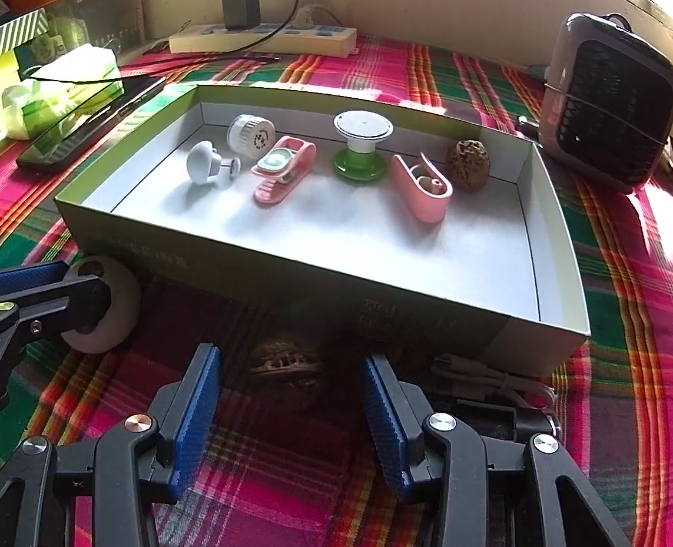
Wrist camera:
What is the distance between the brown walnut near (286, 368) and the black gadget near (495, 412), measured point to point, in cm? Round it. Reply in plain English. Answer: 7 cm
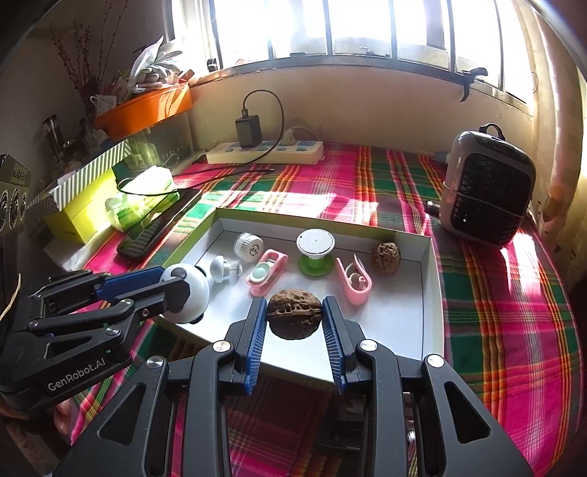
What is the distance between the walnut near (293, 317) and the tray near (427, 294), measured point to point, in cm? Round it. Reply in plain English. Answer: 13 cm
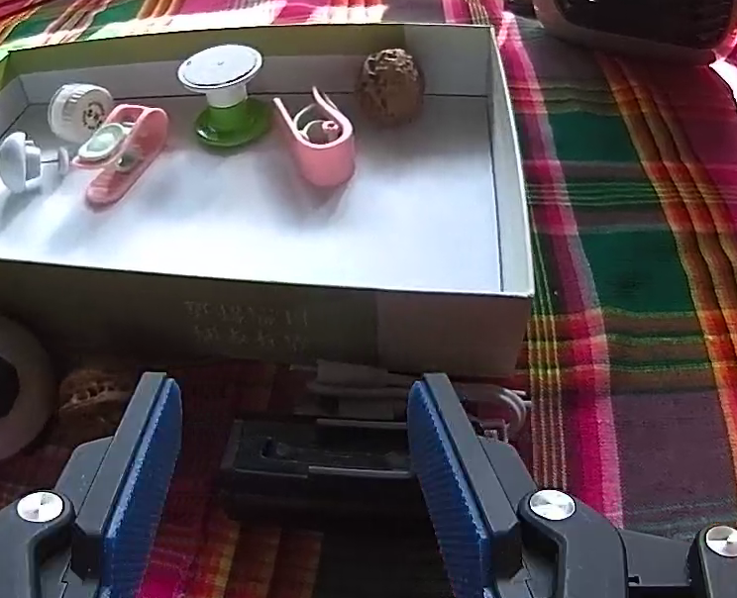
What is the distance between the surface at (629, 466) and the surface at (273, 594), measured point to point, in cm? Round it. Reply in plain English. Answer: 10 cm
